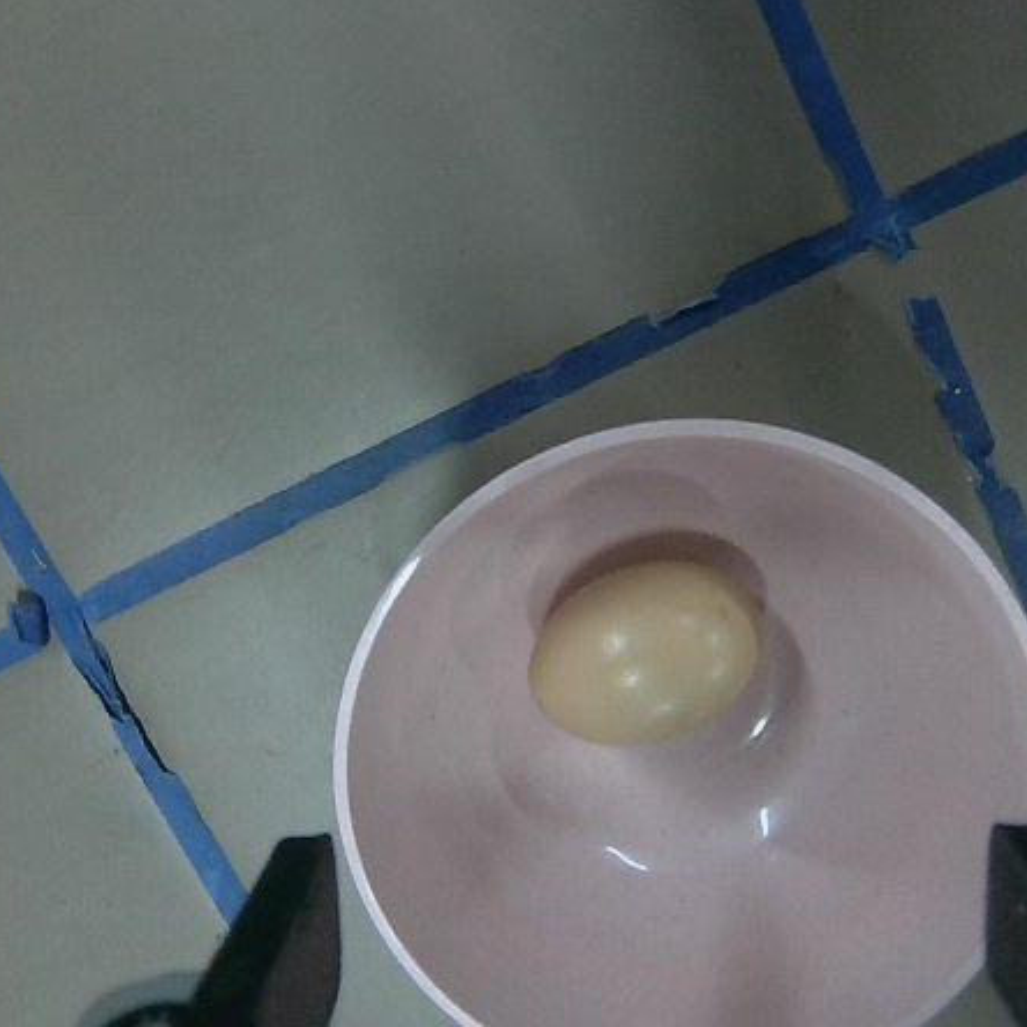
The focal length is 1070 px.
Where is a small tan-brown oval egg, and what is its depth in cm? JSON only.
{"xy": [648, 651], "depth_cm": 24.5}
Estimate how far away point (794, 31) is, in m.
0.26
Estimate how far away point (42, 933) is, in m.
0.30
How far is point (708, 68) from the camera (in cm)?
26.1
